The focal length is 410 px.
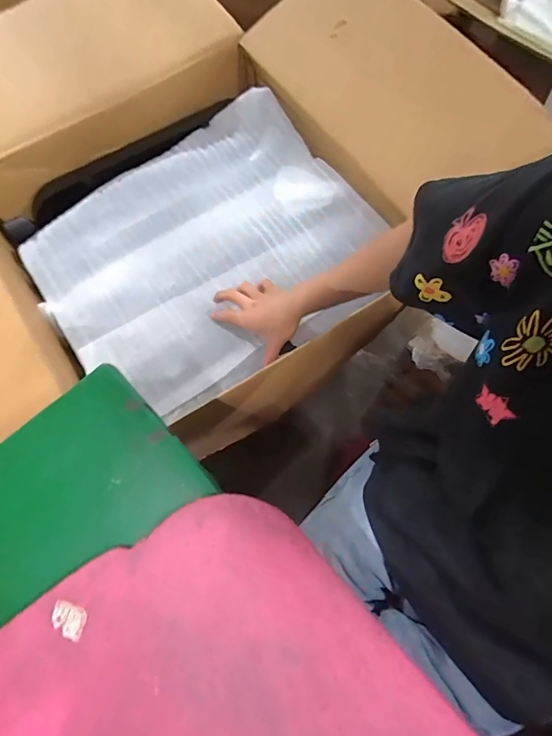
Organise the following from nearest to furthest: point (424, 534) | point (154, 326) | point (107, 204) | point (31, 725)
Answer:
1. point (31, 725)
2. point (424, 534)
3. point (154, 326)
4. point (107, 204)

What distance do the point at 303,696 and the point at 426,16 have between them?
2.850ft

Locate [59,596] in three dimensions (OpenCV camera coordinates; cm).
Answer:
(-13.0, 13.7, 24.7)

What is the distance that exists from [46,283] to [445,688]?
745mm

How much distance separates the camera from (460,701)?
0.388m

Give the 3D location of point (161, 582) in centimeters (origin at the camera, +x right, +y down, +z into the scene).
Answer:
(-7.0, 13.1, 25.3)

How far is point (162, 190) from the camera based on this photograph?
0.716 meters

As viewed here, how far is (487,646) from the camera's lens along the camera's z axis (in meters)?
0.379

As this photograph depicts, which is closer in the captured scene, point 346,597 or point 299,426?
point 346,597

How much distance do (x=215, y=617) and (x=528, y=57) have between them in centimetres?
142.2

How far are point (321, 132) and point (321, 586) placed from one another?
68.6cm

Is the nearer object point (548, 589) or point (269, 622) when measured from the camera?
point (269, 622)

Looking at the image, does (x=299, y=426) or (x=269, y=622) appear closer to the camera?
(x=269, y=622)

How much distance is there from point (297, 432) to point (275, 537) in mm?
771

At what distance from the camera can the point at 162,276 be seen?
669 millimetres

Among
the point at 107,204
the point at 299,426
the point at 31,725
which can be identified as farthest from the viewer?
the point at 299,426

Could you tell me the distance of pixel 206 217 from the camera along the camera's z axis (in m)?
0.709

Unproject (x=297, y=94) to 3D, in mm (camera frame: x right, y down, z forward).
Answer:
(35, -452, 686)

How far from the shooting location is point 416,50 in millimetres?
662

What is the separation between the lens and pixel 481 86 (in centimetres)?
63.7

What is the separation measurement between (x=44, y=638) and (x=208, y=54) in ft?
2.871

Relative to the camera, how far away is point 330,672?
24.1cm

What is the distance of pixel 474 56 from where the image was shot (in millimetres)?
633
